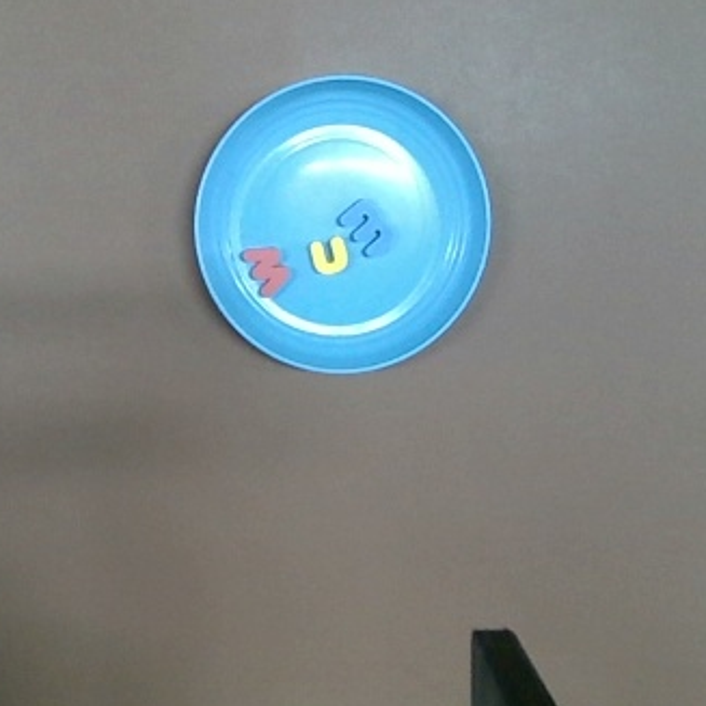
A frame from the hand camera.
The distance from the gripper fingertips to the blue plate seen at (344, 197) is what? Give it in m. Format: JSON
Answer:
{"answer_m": 0.439}
